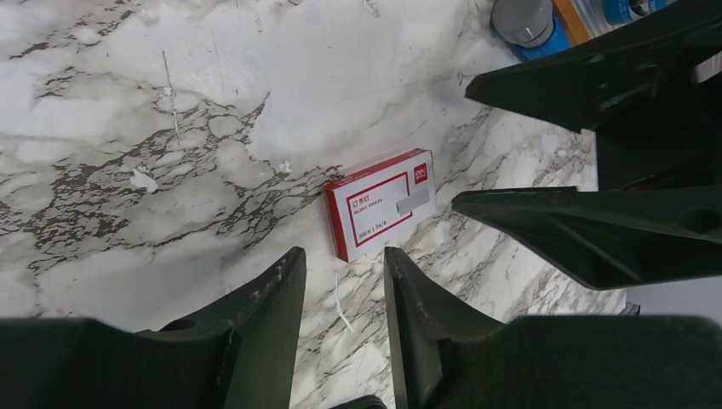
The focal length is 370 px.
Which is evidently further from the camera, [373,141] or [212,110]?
[373,141]

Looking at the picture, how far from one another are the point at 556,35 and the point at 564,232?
0.161 meters

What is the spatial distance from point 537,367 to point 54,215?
0.139 meters

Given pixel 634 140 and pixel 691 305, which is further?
pixel 691 305

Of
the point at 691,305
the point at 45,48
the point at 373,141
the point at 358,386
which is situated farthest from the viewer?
the point at 691,305

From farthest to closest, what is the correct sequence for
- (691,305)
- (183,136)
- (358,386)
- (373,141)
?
(691,305) → (358,386) → (373,141) → (183,136)

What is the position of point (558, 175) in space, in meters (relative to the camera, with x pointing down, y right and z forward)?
(-0.032, 0.188, 0.353)

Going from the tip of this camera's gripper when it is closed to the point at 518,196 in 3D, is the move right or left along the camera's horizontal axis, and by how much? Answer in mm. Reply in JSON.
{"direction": "right", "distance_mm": 68}

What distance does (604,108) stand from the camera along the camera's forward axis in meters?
0.176

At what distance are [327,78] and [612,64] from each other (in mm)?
122

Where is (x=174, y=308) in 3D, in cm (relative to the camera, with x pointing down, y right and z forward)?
(3.9, -7.4, 14.3)

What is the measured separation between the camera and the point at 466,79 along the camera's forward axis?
0.234 m

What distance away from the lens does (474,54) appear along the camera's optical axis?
235 millimetres

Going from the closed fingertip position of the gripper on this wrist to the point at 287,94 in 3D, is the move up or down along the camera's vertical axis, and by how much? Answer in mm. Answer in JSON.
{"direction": "up", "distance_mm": 68}

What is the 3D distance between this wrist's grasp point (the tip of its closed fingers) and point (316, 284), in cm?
4.5

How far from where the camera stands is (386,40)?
186mm

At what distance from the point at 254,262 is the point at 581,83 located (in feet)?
0.547

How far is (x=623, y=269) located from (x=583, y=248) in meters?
0.018

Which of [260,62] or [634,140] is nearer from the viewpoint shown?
[260,62]

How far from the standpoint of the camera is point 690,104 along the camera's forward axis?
152 millimetres

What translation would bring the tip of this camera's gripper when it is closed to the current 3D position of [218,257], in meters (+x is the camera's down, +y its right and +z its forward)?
(0.001, -0.053, 0.002)

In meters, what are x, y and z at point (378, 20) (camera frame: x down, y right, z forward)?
(-0.093, 0.007, 0.181)

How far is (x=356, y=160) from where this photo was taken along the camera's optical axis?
188 mm

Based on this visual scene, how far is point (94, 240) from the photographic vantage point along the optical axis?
122 mm

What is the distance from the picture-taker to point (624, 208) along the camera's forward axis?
12.6cm

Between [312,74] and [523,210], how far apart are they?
0.106m

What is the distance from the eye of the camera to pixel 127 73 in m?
0.119
